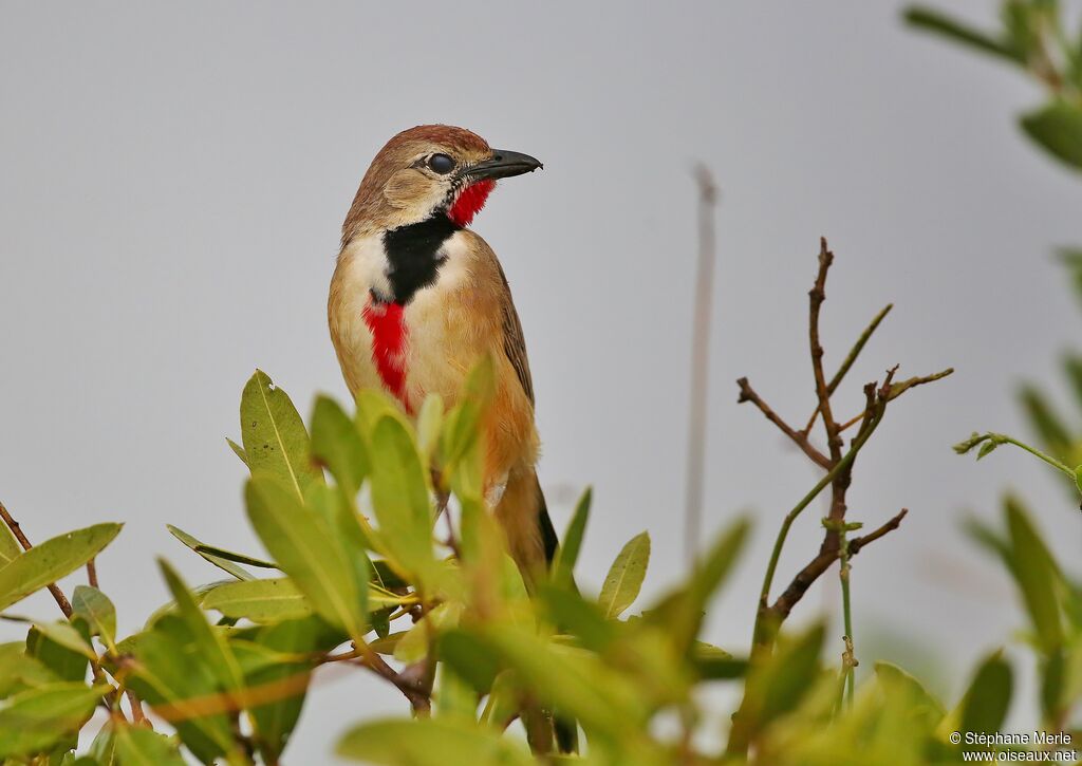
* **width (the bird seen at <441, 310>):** 5 cm
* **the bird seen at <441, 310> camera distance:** 51 cm
